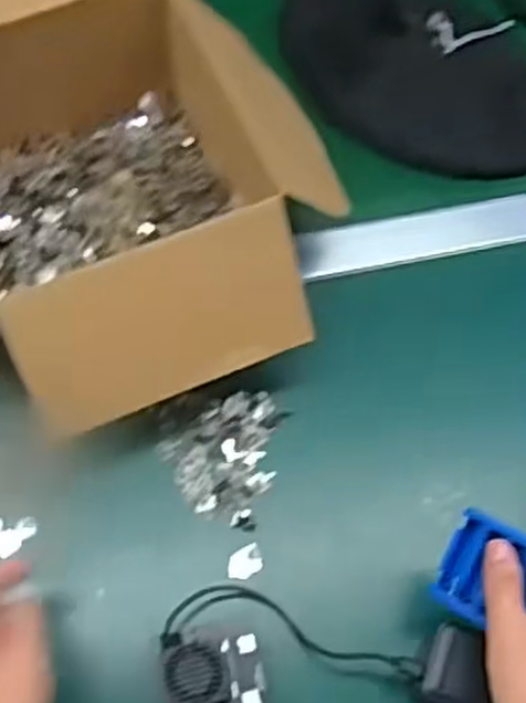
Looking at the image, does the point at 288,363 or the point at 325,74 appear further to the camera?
the point at 325,74

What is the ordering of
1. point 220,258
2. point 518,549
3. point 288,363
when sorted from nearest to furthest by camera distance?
1. point 518,549
2. point 220,258
3. point 288,363

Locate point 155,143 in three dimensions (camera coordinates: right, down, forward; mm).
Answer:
(-92, -173, 741)

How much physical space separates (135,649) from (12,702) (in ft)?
0.445

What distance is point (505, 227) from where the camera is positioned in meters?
0.749

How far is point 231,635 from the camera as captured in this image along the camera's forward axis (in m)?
0.548

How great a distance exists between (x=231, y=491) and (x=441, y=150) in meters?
0.351

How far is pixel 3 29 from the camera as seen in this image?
63.6cm

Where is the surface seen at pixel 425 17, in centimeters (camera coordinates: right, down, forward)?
(13.7, -27.8, 77.2)

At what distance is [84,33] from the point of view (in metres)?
0.678

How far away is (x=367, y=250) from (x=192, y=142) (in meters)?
0.173

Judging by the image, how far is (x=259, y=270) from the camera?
22.92 inches

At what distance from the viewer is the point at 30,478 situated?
2.016 ft

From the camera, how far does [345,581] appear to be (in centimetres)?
59.2

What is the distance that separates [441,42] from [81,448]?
17.93 inches

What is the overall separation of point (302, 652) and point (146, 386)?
0.214 meters

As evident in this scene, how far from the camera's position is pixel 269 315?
23.30 inches

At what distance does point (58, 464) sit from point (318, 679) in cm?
24.6

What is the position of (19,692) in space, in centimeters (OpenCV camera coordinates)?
(-14.0, 19.6, 45.5)

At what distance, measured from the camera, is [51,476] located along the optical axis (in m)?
0.616

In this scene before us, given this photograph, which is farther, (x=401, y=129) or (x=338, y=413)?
(x=401, y=129)

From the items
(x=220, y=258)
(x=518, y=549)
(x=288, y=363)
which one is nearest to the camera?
(x=518, y=549)
